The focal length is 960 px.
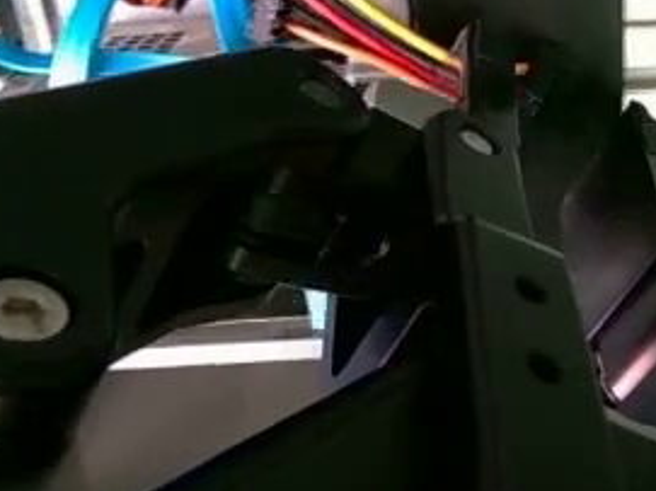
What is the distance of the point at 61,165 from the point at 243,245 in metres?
0.029

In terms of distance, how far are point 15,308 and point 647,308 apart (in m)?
0.083

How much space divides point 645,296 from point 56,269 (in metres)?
0.081

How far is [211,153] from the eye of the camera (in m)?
0.098

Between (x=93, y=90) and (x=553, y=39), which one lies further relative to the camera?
(x=553, y=39)

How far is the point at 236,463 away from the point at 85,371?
1.3cm

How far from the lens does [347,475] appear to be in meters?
0.077

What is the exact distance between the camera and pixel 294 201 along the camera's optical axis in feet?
0.367

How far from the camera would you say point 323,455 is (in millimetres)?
77

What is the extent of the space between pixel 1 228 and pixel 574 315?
51mm

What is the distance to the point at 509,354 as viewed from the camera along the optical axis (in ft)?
0.273

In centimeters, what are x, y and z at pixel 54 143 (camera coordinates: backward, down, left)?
(-9.0, -0.9, 2.4)

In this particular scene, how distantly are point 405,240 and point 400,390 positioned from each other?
0.094 ft

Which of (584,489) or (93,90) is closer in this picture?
(584,489)

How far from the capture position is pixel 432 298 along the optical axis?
0.098 m

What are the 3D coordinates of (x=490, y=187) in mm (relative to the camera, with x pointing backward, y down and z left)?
(-112, -7, -19)

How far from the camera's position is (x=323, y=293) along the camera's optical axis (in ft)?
0.394

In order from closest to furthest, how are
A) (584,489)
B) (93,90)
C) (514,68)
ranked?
1. (584,489)
2. (93,90)
3. (514,68)

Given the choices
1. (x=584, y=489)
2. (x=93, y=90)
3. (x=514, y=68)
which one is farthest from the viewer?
(x=514, y=68)

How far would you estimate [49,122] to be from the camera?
9.1 centimetres

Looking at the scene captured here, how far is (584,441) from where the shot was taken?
7.8cm

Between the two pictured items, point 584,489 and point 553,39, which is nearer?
point 584,489

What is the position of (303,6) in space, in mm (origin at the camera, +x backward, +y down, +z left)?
(-164, -41, 4)
